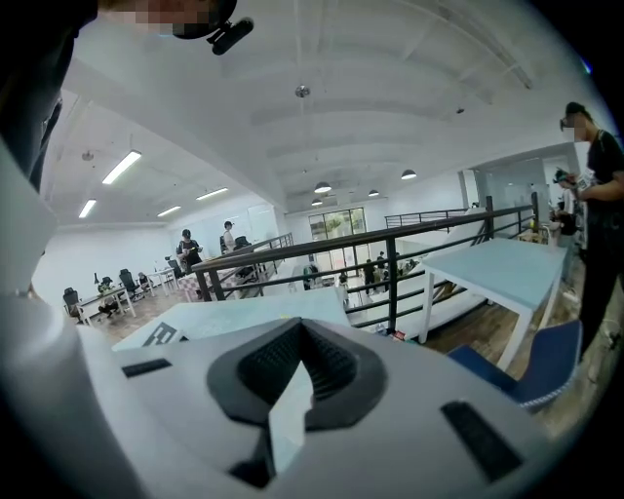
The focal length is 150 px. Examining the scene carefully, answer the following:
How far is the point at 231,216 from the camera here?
4.870 meters

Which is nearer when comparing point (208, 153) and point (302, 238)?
point (208, 153)

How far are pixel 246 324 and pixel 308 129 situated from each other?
12.987 ft

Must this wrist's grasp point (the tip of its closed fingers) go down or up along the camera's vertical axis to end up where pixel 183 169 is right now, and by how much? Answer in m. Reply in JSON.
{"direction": "up", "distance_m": 2.084}

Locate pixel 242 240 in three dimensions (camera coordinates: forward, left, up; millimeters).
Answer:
(3204, 1421, 208)

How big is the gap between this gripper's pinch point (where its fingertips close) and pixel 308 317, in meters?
0.536

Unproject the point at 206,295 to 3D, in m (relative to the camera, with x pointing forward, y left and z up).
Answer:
(1.087, 0.836, -0.395)

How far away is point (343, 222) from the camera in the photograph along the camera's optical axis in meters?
6.260

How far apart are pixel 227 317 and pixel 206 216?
17.879 ft

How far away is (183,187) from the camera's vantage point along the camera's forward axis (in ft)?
11.802

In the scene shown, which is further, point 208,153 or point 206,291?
point 208,153

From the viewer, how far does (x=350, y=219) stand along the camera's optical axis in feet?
20.475

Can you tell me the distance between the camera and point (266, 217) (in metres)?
5.024

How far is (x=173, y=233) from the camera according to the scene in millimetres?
4634

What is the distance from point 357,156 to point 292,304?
214.23 inches

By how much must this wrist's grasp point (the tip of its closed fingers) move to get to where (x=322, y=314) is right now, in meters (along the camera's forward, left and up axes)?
(0.487, -0.081, -0.223)

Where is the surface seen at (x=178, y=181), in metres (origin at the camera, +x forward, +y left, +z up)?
(3.228, 3.594, 1.937)

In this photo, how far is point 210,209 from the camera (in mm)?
4656

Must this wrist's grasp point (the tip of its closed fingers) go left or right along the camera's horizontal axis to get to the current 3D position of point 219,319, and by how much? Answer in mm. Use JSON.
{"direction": "left", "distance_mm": 426}

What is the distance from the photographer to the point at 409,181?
4.883 metres

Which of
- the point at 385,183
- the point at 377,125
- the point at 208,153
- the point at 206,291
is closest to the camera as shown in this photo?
the point at 206,291

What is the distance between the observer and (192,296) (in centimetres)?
175.9

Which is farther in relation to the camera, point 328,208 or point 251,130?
point 328,208

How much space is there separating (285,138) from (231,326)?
13.148 feet

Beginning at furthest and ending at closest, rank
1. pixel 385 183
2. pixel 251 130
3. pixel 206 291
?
pixel 385 183 → pixel 251 130 → pixel 206 291

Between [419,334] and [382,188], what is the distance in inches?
264.63

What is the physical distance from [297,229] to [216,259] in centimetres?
535.5
